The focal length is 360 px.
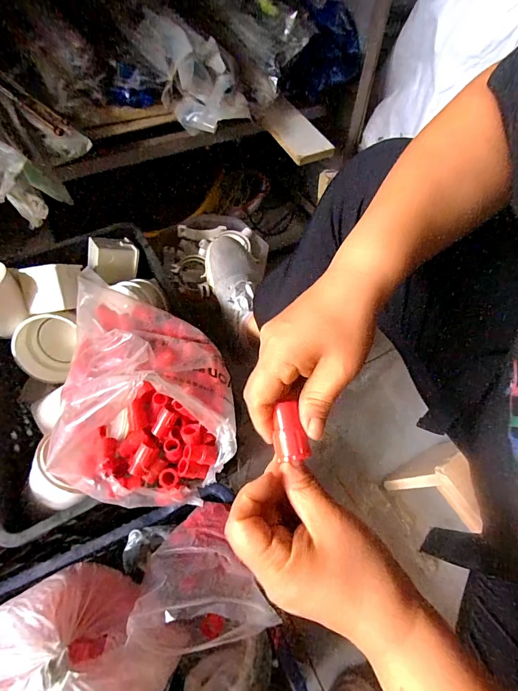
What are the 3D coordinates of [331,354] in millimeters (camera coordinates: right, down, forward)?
(46, 5, 225)

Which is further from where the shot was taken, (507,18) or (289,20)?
(289,20)

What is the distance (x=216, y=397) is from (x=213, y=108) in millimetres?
480

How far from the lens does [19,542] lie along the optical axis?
0.425m

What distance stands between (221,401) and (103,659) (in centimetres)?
26.4

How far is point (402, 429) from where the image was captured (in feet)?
2.563

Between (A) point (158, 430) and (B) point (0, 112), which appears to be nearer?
(A) point (158, 430)

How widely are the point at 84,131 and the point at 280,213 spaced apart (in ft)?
1.867

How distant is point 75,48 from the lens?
1.810 feet

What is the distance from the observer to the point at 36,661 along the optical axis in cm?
31.6

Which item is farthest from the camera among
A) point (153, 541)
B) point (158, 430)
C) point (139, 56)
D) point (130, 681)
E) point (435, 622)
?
point (139, 56)

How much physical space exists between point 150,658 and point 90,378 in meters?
0.322

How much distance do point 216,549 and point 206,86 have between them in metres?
0.695

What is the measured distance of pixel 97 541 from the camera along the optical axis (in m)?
0.505

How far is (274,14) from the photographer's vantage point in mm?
595

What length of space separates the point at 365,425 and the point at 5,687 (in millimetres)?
667

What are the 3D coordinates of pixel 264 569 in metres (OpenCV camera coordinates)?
(0.003, 0.124, 0.197)

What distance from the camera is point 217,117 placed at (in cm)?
59.5

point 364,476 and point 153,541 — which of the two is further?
point 364,476

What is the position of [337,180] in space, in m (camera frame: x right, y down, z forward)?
(0.087, -0.184, 0.397)

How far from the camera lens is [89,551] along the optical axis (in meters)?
0.498

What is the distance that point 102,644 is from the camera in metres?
0.345

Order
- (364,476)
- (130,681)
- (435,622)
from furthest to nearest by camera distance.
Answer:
(364,476) > (130,681) > (435,622)
